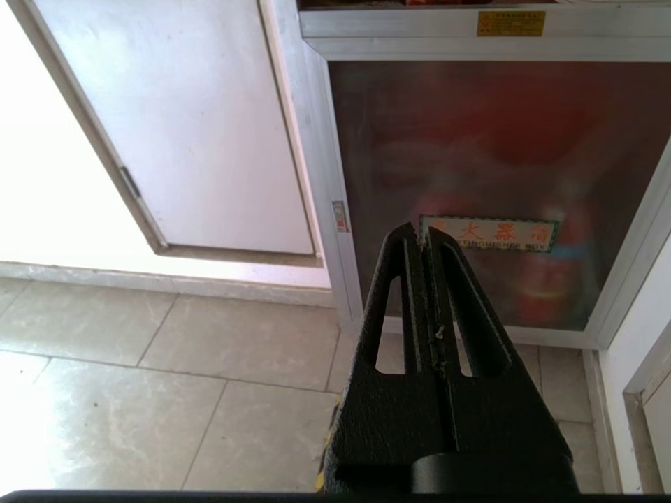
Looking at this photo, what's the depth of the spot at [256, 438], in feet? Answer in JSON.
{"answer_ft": 4.0}

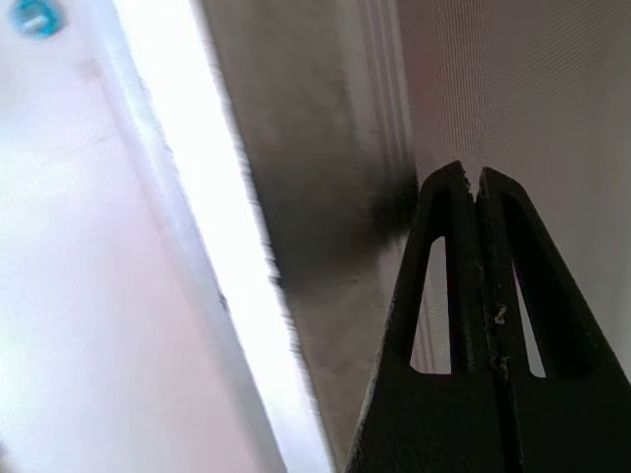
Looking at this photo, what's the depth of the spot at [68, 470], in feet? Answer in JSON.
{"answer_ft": 4.5}

